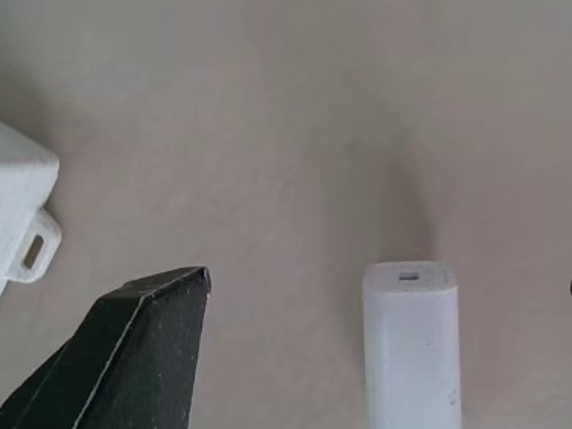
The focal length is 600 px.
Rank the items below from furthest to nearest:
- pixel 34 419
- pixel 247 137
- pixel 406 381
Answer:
pixel 247 137 → pixel 406 381 → pixel 34 419

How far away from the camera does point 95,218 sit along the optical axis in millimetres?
182

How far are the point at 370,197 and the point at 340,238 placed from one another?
15 mm

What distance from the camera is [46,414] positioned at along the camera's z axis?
6.3 centimetres

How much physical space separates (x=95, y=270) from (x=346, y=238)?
0.246 ft

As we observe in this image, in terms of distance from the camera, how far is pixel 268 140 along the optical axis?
0.17m

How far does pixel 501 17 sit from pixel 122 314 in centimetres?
13.1

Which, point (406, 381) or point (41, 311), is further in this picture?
point (41, 311)

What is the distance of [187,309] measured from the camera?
96 mm

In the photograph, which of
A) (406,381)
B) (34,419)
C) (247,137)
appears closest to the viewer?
(34,419)

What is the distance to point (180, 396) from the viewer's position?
0.09 m

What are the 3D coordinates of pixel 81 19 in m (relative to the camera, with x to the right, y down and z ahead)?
(-0.057, -0.055, 0.176)

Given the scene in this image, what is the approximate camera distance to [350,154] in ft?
0.55

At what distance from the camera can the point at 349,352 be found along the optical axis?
0.17 m

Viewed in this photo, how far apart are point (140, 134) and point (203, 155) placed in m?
0.02

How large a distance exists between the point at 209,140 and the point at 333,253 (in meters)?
0.05

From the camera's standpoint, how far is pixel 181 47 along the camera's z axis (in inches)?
6.81

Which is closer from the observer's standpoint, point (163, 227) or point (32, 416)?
point (32, 416)

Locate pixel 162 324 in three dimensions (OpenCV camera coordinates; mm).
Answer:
(-16, 15, 82)

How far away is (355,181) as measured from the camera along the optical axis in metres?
0.17

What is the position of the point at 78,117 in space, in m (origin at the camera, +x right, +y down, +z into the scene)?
(-0.059, -0.028, 0.179)

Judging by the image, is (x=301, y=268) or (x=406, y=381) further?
(x=301, y=268)
